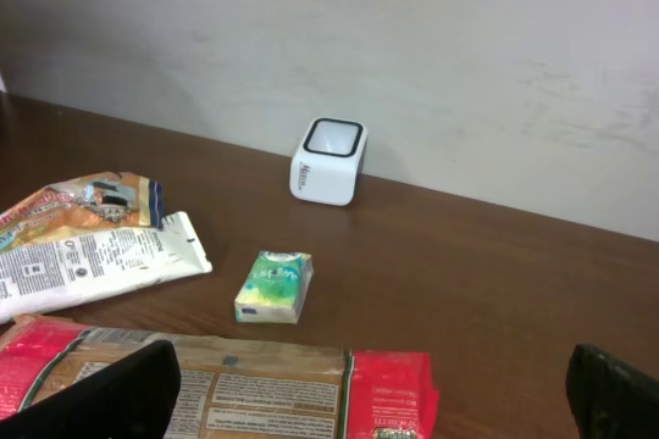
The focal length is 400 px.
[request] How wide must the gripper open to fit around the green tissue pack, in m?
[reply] 0.055 meters.
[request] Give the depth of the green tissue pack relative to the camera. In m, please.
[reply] 0.333 meters.
